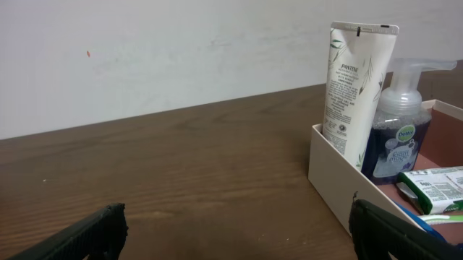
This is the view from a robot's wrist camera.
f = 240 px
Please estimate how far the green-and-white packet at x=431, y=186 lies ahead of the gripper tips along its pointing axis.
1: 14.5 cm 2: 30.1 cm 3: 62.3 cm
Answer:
1
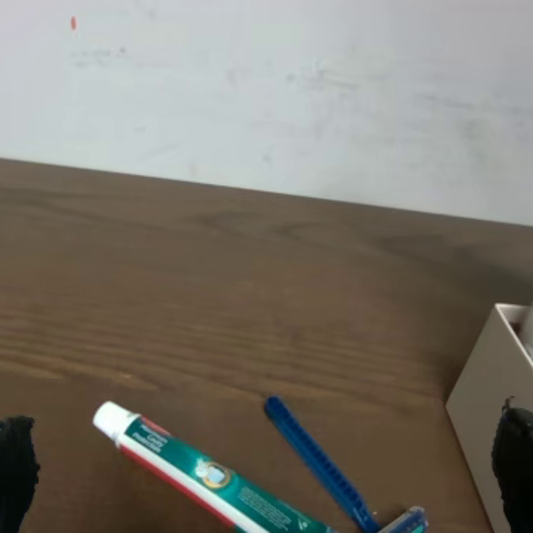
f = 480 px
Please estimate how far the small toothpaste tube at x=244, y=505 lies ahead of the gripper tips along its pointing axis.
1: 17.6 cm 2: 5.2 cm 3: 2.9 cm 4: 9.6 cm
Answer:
4
